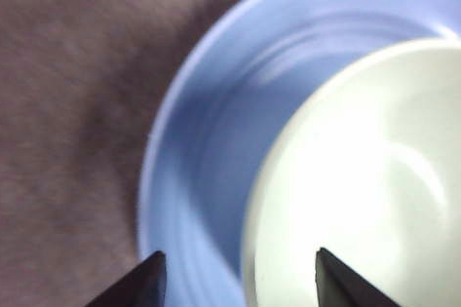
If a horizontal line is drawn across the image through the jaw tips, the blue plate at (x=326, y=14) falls above it.
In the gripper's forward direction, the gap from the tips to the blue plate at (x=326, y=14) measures 8.3 cm.
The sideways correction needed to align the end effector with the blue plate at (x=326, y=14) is 3.3 cm to the right.
